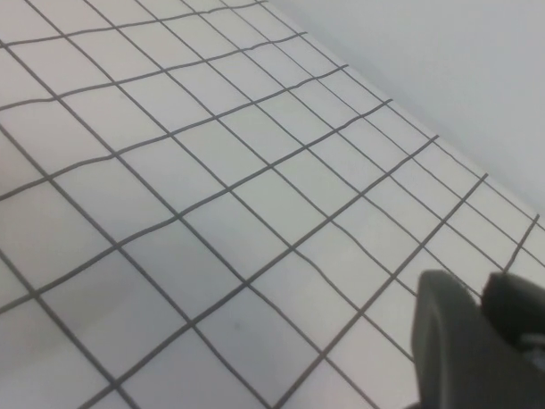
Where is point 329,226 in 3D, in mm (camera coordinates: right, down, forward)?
(32, 12, 302)

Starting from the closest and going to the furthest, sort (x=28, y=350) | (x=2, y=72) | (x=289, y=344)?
(x=28, y=350)
(x=289, y=344)
(x=2, y=72)

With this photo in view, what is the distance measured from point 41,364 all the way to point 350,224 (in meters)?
0.181

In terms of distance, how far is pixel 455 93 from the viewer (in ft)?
1.384

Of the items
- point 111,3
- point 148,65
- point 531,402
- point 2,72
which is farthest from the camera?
point 111,3

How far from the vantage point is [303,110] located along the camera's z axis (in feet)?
1.242

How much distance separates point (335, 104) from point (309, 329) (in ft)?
0.679

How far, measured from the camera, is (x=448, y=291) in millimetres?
108

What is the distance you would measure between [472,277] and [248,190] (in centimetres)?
14.9

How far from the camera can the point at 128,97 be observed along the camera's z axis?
313mm

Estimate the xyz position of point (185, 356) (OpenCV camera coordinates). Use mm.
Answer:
(-34, 60, 212)

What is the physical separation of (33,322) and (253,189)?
137 mm

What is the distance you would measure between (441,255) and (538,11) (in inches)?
7.08

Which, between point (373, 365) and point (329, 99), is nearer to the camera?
point (373, 365)

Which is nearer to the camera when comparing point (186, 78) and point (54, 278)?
point (54, 278)

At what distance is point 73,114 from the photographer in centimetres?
28.4

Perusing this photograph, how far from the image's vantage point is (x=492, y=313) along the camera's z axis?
0.094 meters

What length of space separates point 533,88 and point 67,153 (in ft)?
1.039

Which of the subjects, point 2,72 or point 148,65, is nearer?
point 2,72

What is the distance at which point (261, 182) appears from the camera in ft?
1.001

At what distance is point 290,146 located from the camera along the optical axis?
341 mm

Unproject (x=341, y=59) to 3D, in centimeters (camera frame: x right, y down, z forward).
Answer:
(5.8, -12.3, 46.0)

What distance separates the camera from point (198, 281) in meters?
0.240
